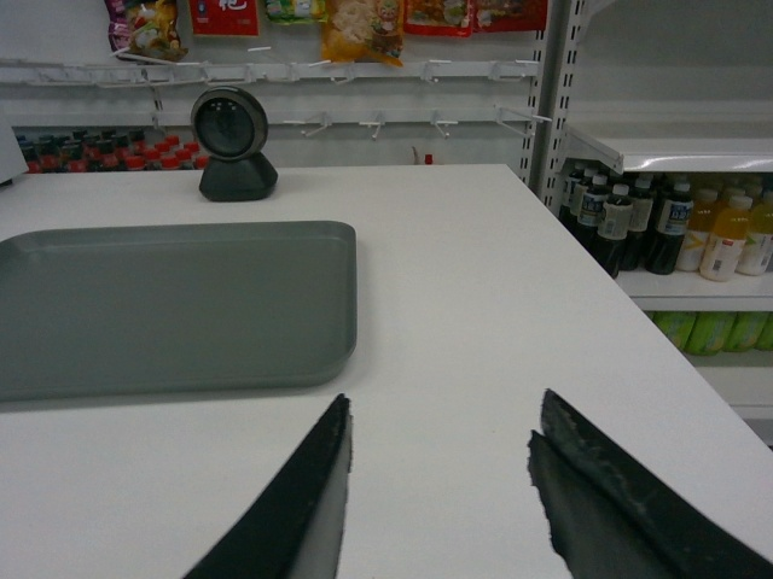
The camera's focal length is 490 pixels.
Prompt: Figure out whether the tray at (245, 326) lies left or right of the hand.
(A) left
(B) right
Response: (A) left

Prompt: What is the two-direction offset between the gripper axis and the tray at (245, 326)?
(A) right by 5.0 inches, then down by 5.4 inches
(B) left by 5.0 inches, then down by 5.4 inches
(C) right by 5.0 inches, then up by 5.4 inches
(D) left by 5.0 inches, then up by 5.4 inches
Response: (B) left by 5.0 inches, then down by 5.4 inches

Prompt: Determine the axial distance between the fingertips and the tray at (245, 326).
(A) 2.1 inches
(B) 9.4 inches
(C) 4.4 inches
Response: (B) 9.4 inches

